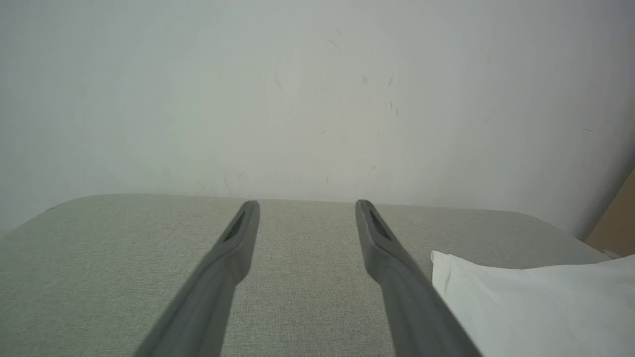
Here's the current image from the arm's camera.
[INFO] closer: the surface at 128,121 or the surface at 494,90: surface at 128,121
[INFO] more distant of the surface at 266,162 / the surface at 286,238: surface at 266,162
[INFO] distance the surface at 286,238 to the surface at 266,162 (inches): 11.6
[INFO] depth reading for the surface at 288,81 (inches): 21.4
